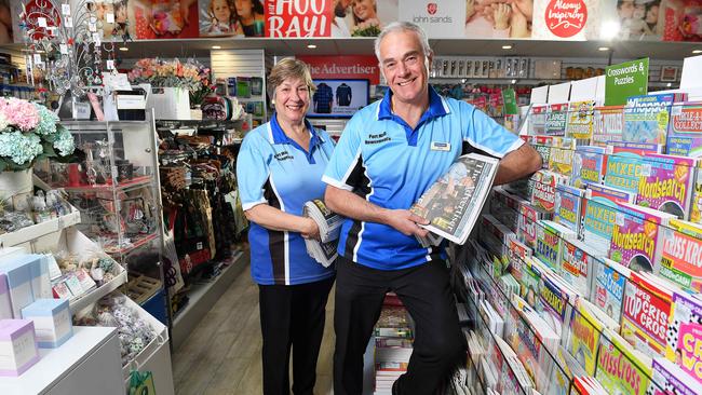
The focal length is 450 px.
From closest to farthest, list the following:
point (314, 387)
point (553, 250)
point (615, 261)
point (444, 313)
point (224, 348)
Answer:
point (615, 261) → point (553, 250) → point (444, 313) → point (314, 387) → point (224, 348)

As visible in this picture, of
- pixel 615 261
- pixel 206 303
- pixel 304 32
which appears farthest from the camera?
pixel 304 32

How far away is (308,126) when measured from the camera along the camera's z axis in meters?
2.35

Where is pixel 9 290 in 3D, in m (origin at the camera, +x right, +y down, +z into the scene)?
(-1.01, 0.28, 1.33)

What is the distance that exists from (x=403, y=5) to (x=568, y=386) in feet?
20.7

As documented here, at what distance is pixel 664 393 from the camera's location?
100 cm

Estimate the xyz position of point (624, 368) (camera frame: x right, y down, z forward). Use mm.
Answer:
(695, 434, 1142)

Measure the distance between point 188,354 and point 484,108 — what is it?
8.85 feet

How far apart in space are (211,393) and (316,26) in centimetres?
527

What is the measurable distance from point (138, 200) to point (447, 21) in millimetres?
5123

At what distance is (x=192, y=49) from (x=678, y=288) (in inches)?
306

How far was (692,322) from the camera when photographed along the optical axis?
96 centimetres

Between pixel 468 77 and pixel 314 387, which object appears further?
pixel 468 77

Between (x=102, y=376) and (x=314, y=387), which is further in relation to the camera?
(x=314, y=387)

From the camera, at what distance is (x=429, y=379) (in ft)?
6.75

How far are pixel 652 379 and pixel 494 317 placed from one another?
93 centimetres

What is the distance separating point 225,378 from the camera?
2949 mm

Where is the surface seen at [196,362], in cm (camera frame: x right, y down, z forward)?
(-109, 115, 315)

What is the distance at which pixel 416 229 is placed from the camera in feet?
5.55

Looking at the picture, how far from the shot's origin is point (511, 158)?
1.76 m

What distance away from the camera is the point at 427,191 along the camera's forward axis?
5.65 ft

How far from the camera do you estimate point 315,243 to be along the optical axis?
2117mm

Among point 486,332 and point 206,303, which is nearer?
point 486,332
